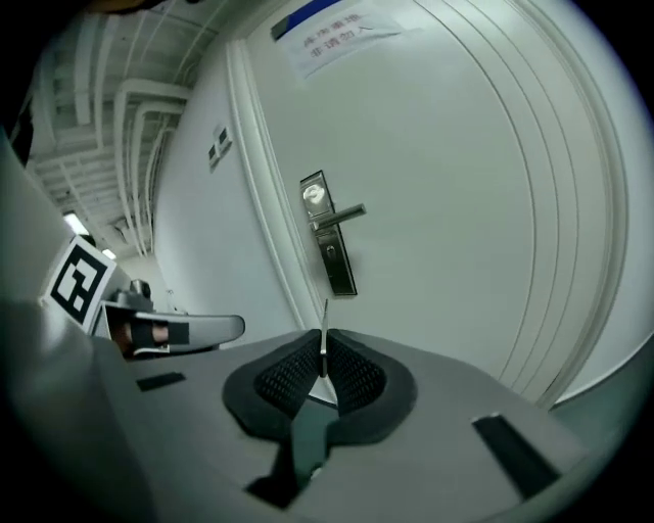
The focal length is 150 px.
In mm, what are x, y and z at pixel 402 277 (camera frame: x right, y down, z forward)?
(174, 51, 333)

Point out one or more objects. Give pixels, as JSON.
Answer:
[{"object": "blade", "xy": [324, 330]}]

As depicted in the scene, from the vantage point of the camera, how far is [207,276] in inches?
37.17

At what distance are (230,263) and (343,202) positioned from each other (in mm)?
646

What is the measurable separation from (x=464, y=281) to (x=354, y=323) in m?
0.314

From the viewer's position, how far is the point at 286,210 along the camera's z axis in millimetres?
430

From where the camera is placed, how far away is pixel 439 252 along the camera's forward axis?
0.279 m

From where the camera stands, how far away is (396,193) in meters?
0.288

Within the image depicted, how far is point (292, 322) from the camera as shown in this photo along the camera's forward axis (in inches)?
22.82

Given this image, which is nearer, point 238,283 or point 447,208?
point 447,208

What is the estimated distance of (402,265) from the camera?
12.83 inches

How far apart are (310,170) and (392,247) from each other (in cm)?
27.8

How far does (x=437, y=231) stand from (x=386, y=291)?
0.597 feet

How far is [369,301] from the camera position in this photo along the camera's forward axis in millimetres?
393

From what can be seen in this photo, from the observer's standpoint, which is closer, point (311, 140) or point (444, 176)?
point (444, 176)

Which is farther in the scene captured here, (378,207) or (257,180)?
(257,180)

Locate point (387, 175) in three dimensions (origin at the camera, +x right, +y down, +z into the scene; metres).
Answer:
(0.126, -0.166, 0.285)

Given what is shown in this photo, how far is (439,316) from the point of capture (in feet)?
1.022
